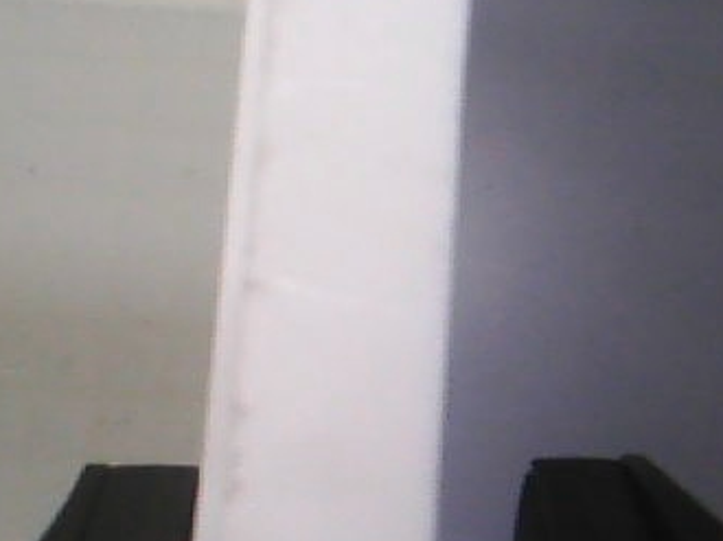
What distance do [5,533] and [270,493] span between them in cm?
22.8

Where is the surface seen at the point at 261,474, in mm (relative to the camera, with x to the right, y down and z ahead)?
(-7, 15, 81)

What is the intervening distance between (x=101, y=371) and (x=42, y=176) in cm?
5.6

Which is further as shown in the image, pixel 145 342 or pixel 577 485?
pixel 145 342

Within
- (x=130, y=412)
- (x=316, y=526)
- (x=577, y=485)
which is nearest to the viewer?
(x=316, y=526)

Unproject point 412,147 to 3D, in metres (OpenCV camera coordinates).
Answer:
(0.004, -0.010, 0.089)

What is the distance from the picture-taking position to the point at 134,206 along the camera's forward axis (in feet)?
0.982

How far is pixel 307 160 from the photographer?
88 mm

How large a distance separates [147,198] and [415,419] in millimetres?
229

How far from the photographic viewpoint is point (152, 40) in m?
0.310

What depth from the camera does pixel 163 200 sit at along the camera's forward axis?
301 mm

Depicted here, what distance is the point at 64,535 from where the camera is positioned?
9.5 cm

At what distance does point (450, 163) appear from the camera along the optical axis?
3.47 inches

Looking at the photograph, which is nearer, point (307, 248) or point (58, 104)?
point (307, 248)

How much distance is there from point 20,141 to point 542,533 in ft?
0.779

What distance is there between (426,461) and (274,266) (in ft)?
0.063

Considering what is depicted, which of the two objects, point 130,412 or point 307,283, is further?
point 130,412

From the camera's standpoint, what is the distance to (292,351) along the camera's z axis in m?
0.084

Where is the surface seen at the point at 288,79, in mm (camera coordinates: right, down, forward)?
(-6, -16, 90)

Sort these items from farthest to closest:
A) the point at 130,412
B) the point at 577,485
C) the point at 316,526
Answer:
the point at 130,412 → the point at 577,485 → the point at 316,526

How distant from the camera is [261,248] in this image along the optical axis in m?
0.086

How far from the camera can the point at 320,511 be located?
8.0cm

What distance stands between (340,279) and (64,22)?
0.250 meters
